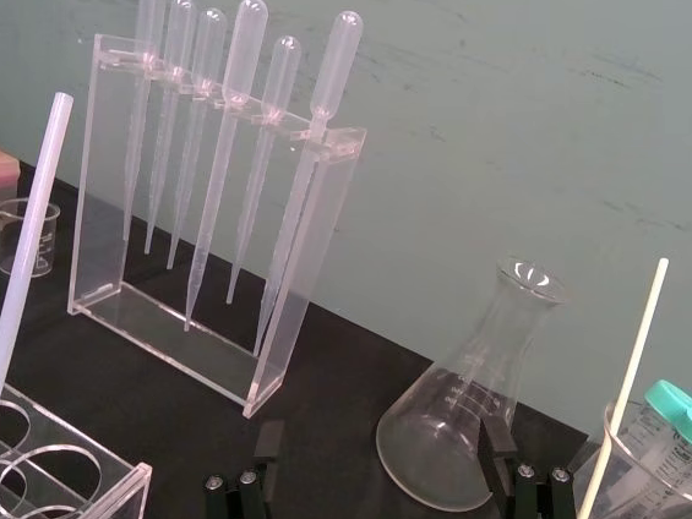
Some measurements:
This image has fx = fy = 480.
farther item, the spot at (105, 72) vs the spot at (290, 389): The spot at (290, 389).
depth separation the spot at (159, 263) to the spot at (559, 394): 23.6 cm.
Distance (the spot at (559, 394), the spot at (159, 263)): 55.8 cm.
the spot at (445, 349) depth from viewpoint: 71.1 cm.
proximity winner the spot at (463, 228) vs the spot at (189, 313): The spot at (189, 313).
straight-line distance the spot at (189, 313) to the spot at (445, 349): 47.5 cm.
Distance (the spot at (290, 389), the spot at (105, 72)): 23.2 cm.
